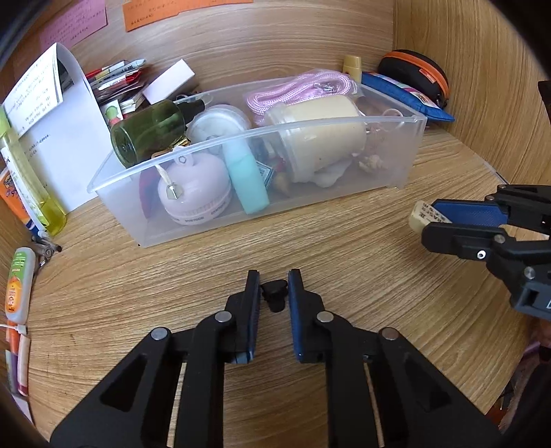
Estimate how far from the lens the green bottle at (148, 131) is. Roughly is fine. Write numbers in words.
thirteen centimetres
